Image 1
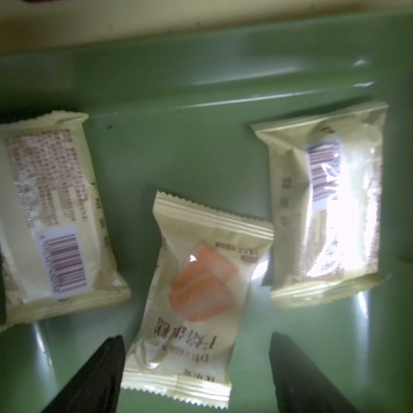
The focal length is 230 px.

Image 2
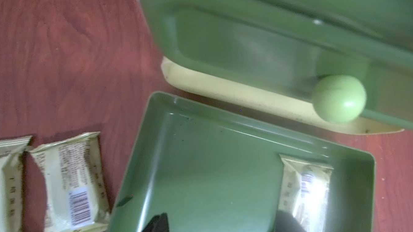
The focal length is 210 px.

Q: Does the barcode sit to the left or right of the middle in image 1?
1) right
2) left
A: 2) left
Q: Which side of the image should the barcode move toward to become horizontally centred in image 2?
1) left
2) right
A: 2) right
